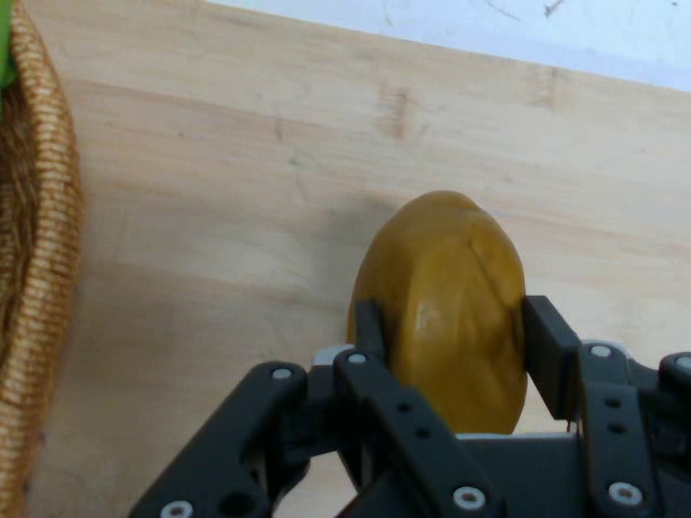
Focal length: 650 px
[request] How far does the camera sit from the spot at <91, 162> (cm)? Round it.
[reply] around 26 cm
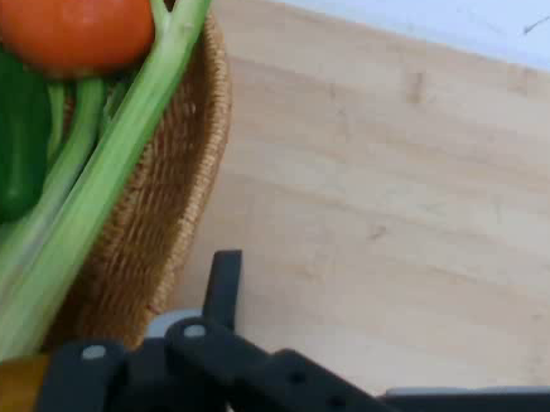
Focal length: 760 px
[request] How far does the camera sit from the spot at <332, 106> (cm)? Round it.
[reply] around 45 cm
